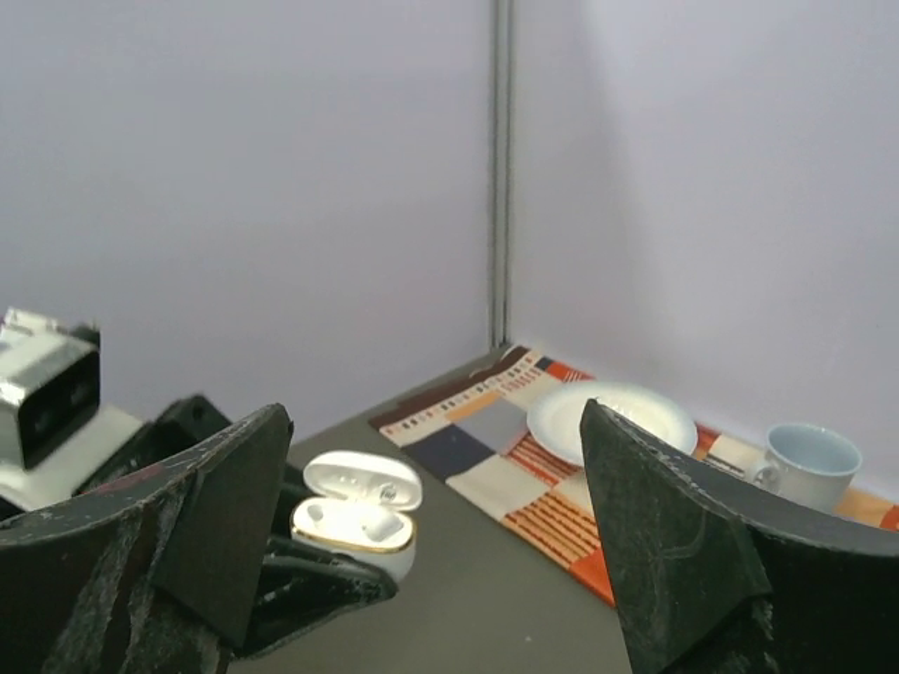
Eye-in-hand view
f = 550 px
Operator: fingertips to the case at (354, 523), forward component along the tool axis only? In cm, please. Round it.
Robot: around 1 centimeter
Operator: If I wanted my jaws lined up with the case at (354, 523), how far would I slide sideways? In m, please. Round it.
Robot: left 0.04 meters
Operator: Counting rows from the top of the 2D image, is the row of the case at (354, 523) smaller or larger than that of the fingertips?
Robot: larger
